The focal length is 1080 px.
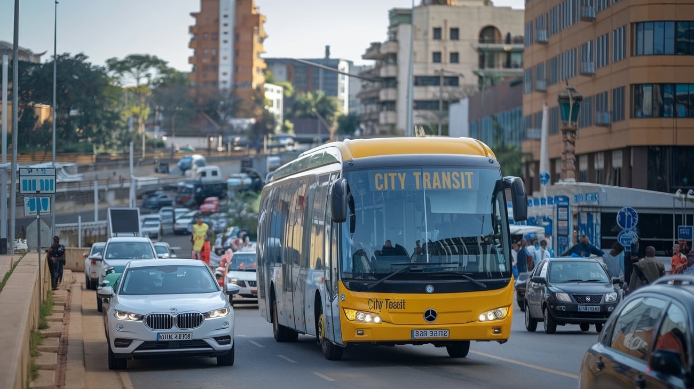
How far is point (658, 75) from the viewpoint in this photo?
5084cm

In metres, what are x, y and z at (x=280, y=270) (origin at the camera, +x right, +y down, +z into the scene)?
(-1.20, 1.36, 19.48)

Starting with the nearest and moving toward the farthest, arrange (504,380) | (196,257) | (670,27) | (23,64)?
(504,380)
(196,257)
(670,27)
(23,64)

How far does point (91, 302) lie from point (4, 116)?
416 inches

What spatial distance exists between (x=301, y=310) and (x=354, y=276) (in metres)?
3.17

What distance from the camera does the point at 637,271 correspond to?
65.0 ft

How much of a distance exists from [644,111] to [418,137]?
126ft

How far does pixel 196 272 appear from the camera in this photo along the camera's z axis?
1636 cm

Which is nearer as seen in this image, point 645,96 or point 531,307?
point 531,307

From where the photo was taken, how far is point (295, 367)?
1503 cm

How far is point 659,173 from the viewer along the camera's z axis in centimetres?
5156

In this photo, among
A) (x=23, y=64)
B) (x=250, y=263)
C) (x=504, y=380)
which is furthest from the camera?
(x=23, y=64)

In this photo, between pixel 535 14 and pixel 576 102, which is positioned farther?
pixel 535 14

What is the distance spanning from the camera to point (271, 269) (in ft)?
67.7

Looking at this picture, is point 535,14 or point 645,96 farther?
point 535,14

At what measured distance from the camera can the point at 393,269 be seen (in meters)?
14.0

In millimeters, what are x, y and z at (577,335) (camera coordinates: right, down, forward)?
(4507, 2751, 21157)

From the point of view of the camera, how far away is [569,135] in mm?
46093

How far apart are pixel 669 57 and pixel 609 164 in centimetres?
750

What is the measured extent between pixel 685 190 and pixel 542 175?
41.7 feet

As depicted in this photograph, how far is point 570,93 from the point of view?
4487 centimetres

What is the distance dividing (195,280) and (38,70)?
5789 centimetres

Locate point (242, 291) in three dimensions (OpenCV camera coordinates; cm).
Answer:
(-306, 284, 3180)
